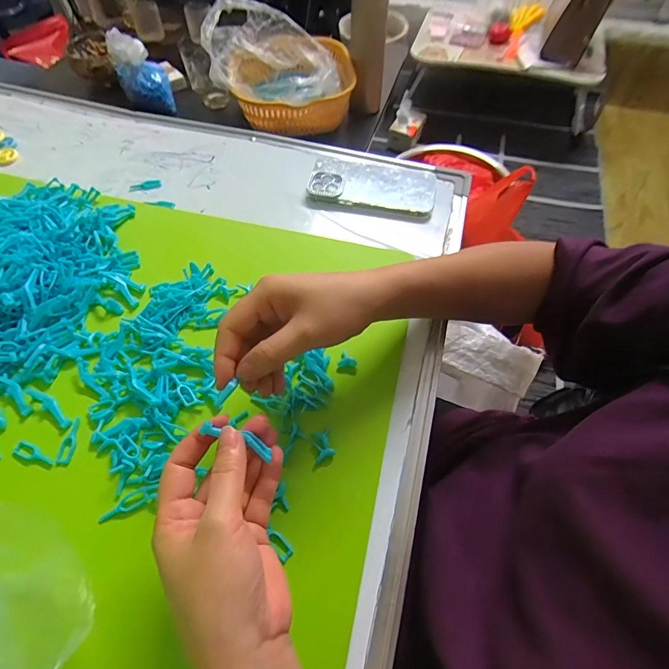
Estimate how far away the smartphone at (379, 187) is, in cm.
50.2
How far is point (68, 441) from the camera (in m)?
0.329
